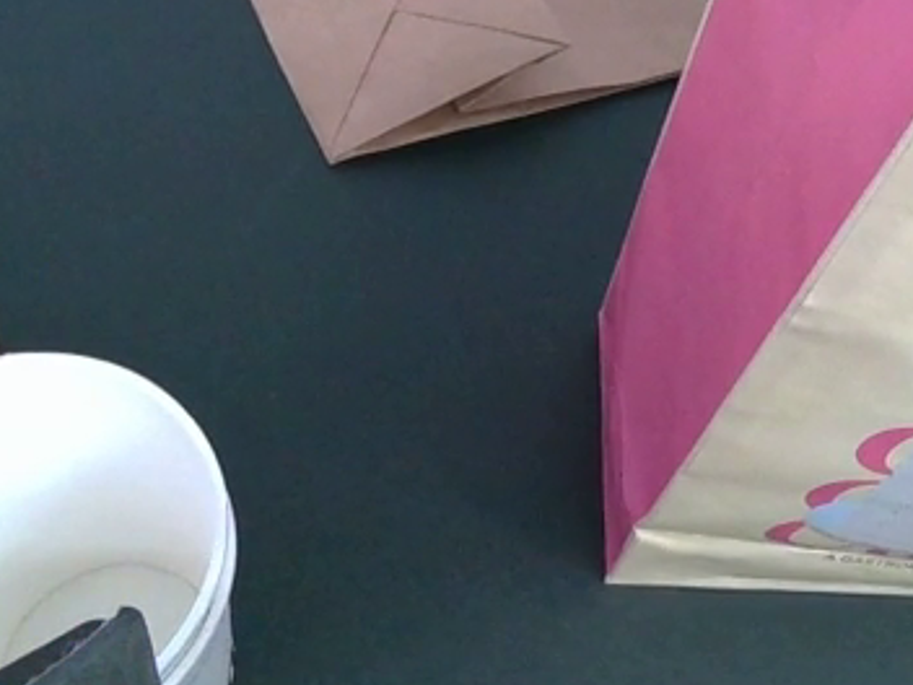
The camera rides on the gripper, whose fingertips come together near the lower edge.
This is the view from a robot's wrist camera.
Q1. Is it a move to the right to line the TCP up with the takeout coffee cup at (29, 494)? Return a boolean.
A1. false

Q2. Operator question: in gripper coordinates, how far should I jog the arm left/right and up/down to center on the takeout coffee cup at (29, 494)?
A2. Move 14.3 cm left and 8.0 cm down.

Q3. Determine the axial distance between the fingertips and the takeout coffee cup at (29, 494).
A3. 14.4 cm along the approach axis.

